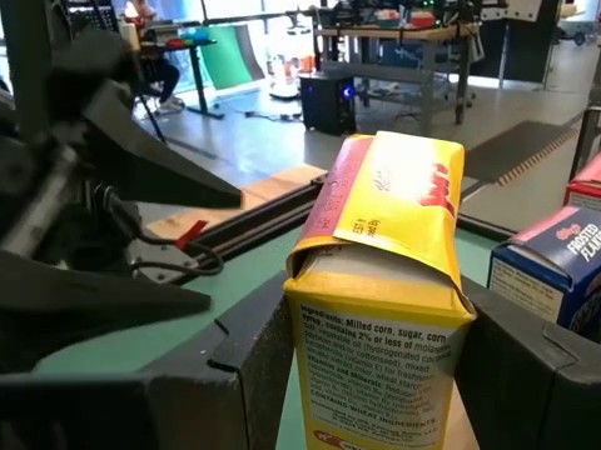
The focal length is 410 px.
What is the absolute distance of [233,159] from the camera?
3.05 meters

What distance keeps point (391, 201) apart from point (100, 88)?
0.15 meters

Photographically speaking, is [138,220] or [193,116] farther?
[193,116]

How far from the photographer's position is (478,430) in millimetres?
81

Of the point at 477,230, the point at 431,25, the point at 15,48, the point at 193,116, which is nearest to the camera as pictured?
the point at 15,48

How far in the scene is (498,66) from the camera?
4.34 metres

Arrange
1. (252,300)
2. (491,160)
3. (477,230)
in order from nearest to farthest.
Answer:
(252,300), (477,230), (491,160)

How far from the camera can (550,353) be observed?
6.0 cm

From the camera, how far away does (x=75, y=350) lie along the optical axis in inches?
14.60

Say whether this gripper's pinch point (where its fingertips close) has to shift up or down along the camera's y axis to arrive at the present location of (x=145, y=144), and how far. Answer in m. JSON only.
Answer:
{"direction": "up", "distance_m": 0.054}

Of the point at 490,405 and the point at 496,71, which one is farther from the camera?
the point at 496,71

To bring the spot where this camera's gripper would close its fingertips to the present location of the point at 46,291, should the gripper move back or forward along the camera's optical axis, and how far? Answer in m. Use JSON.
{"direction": "forward", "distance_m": 0.041}

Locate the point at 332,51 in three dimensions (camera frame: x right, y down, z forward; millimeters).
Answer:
(303, -1609, 3752)

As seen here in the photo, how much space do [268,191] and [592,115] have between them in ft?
8.35

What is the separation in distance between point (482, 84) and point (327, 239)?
5.12 m

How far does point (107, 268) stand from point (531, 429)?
40.9 centimetres

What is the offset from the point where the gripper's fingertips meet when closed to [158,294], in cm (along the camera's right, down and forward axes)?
(-7.3, 0.8, 5.0)

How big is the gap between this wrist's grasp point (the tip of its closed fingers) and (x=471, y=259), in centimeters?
39.1

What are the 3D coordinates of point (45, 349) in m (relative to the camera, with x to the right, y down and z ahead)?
(-0.102, 0.050, 0.173)

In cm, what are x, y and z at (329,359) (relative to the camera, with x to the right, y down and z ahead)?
(0.7, 3.2, 9.5)

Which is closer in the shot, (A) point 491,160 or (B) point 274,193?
(B) point 274,193

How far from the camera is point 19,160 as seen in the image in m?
0.17

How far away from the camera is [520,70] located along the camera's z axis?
424.6 cm

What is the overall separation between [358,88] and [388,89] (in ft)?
0.93

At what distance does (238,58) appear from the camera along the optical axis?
442.7 centimetres

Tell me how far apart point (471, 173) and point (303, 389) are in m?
2.67

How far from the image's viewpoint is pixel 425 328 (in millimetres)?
82
